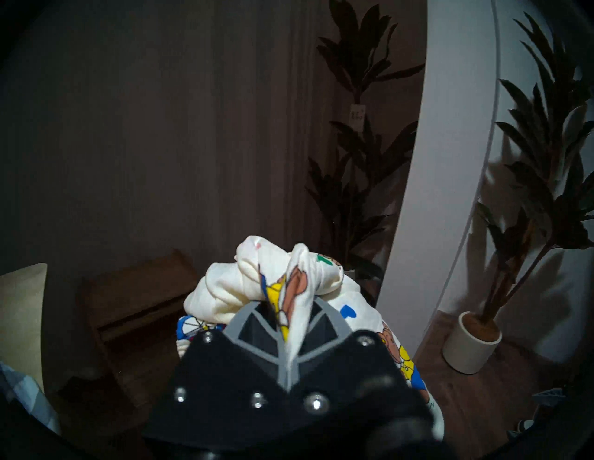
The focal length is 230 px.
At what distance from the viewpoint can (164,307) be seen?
2.463 ft

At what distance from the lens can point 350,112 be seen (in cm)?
104.4

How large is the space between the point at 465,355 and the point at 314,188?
1124 mm

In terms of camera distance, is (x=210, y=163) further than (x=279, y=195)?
No

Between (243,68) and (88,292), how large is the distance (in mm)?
1074

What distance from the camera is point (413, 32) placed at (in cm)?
104.6

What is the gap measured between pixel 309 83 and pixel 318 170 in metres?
0.475

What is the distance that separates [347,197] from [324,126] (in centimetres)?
47.3

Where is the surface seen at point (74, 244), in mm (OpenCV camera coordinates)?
(-758, 53, 657)

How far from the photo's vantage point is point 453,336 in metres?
0.929

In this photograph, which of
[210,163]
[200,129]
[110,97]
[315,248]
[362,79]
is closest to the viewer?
[110,97]

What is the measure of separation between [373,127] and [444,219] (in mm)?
904

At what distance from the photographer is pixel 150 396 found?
2.293 ft

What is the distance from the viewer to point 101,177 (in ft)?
2.210

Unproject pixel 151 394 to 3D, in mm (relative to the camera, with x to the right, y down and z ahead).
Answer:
(-524, 610, 702)

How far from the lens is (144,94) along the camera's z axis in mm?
684

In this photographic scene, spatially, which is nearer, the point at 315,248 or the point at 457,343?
the point at 457,343

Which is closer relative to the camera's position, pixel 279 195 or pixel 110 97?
pixel 110 97

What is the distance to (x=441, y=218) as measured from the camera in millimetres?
668

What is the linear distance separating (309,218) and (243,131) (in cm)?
71.5

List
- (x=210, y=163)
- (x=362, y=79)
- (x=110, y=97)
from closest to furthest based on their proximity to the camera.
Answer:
(x=110, y=97) < (x=210, y=163) < (x=362, y=79)

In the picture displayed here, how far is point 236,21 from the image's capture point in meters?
0.775

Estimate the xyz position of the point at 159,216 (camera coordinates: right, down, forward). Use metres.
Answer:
(-0.536, -0.049, 0.861)
